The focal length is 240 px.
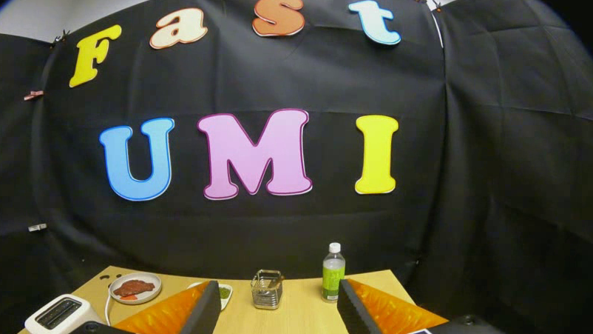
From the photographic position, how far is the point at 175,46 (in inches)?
29.80

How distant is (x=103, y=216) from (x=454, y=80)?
63.59 inches

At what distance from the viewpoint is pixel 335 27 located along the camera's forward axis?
0.805 meters

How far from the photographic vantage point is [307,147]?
2.662 ft

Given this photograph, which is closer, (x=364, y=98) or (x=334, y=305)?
(x=334, y=305)

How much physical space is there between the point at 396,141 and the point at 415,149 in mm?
94

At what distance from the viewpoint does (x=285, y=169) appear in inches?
31.66

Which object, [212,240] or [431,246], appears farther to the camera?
[431,246]

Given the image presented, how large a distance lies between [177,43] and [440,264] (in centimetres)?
149.5

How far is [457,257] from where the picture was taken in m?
0.771

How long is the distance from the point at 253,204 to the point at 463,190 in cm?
81.4

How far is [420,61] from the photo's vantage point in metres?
0.841

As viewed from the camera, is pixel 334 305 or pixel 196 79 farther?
pixel 196 79

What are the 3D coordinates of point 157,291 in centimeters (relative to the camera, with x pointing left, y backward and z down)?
(46.0, -60.3, 46.3)

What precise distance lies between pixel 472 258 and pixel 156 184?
126.2cm

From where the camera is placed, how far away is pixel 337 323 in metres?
0.501

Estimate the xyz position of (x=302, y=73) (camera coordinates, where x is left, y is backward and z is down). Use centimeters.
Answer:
(-2.3, -80.1, -37.9)

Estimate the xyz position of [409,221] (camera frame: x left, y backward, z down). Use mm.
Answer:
(-453, -870, 239)

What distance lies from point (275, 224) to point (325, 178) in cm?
24.8

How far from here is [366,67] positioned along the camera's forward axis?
0.821m

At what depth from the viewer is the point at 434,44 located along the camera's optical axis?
84.4 centimetres
